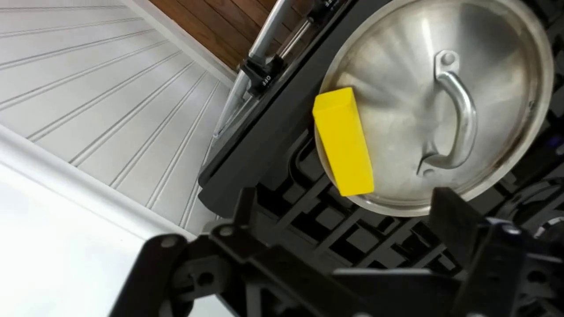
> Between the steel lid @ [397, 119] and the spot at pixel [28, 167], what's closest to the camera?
The steel lid @ [397, 119].
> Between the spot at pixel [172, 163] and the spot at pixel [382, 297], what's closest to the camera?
The spot at pixel [382, 297].
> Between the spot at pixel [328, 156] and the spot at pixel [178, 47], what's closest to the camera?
The spot at pixel [328, 156].
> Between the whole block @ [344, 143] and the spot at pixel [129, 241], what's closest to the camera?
The whole block @ [344, 143].
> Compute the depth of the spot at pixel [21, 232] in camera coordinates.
284 mm.
